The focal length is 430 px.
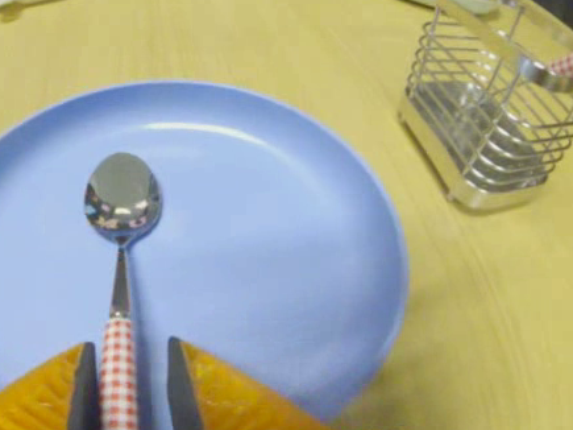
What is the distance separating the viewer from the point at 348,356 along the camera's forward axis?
0.15 metres

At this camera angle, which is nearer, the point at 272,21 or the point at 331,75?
the point at 331,75

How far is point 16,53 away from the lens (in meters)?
0.29

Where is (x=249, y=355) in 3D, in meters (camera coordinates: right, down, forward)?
(-0.011, 0.062, 0.160)

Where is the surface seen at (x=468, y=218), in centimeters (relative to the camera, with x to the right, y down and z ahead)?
(10.3, 0.4, 22.7)

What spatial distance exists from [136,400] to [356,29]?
1.190 ft

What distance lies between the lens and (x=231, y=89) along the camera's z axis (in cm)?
22.5

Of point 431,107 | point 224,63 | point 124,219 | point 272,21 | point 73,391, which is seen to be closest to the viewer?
point 73,391

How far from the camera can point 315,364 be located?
0.509 ft

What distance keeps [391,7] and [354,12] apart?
0.06 meters

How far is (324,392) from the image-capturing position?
14.4 centimetres

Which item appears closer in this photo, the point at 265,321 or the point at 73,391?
the point at 73,391

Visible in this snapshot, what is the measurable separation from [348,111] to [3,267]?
0.23 meters

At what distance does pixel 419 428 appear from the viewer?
0.510ft

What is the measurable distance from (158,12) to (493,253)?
0.35 m

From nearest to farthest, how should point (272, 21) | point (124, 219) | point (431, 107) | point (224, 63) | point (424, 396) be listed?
point (424, 396) < point (124, 219) < point (431, 107) < point (224, 63) < point (272, 21)

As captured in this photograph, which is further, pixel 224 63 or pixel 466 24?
pixel 224 63

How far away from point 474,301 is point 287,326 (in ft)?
0.32

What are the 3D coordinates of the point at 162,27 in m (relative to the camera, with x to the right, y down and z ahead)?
(-0.097, -0.186, 0.328)

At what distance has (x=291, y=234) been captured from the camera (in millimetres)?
198

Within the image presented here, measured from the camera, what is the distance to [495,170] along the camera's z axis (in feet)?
0.70

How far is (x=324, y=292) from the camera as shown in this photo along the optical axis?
179mm

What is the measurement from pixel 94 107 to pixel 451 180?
204 millimetres
